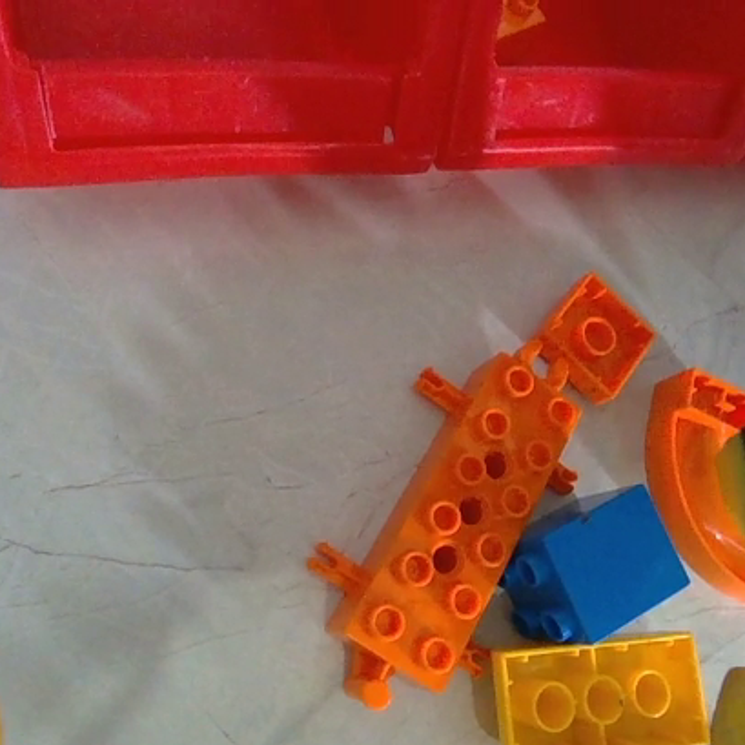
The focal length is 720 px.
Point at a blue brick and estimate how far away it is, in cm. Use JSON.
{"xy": [591, 569], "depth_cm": 19.3}
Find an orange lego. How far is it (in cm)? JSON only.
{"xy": [700, 410], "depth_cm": 23.5}
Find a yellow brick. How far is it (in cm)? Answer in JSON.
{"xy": [616, 700], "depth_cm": 19.9}
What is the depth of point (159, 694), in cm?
18.3
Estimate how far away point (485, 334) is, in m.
0.236
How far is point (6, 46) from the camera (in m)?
0.155
